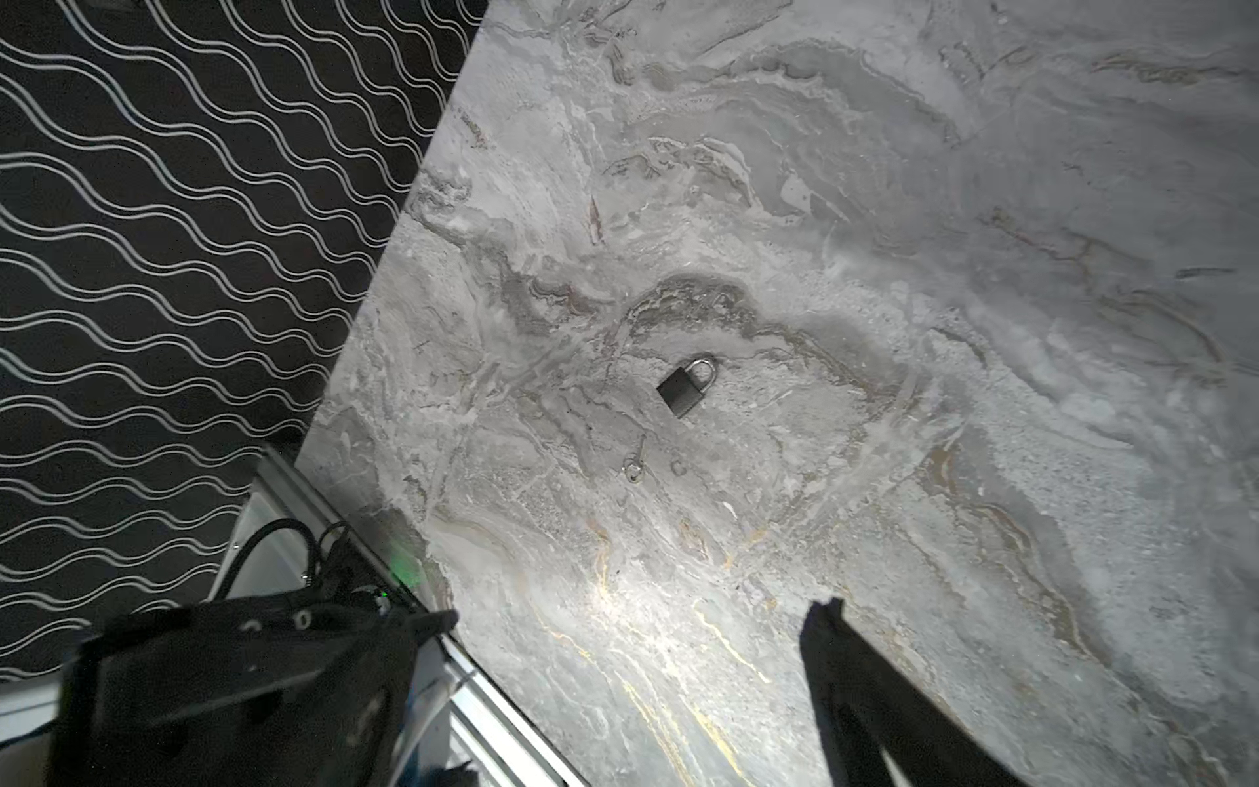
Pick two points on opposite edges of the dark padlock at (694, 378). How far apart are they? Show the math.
Real size ~ 5.2 cm
Endpoints: (666, 404), (715, 361)
Size in pixels = sqrt((715 - 666)**2 + (404 - 361)**2) = 65 px
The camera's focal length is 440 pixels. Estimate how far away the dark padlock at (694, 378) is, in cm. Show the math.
Depth = focal length * real size / size in pixels = 440 * 5.2 / 65 = 35.2 cm
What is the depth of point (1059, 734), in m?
0.25
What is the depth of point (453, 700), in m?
0.42
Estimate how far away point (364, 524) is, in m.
0.51
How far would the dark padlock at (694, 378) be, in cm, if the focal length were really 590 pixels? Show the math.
Depth = focal length * real size / size in pixels = 590 * 5.2 / 65 = 47.2 cm
